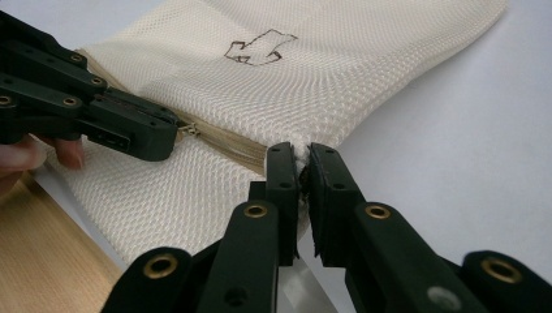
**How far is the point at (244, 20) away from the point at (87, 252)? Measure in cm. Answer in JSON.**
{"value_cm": 23.8}

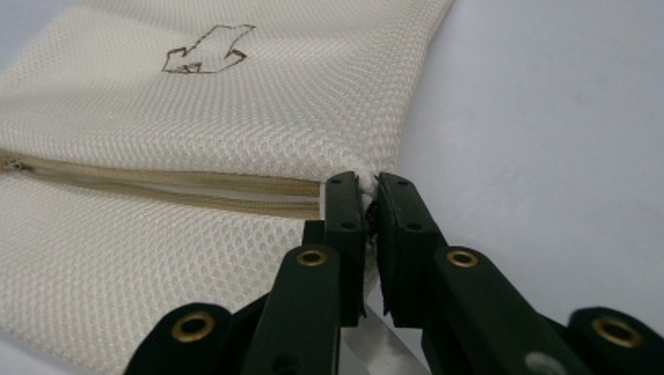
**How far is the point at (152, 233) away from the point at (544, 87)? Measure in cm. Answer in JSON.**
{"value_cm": 20.7}

